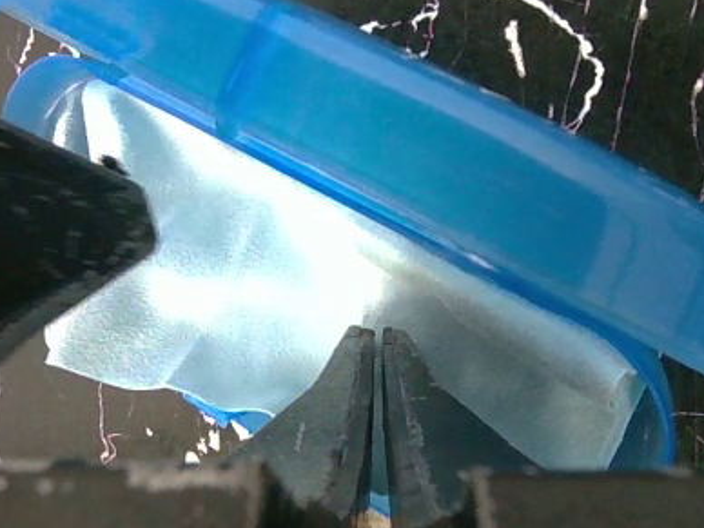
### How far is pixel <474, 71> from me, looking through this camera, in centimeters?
14.2

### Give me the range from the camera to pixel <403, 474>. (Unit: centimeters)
7.8

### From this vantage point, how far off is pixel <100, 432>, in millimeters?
197

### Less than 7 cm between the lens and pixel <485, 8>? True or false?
false

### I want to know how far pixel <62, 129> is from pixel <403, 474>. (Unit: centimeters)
12.3

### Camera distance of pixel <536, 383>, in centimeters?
13.0

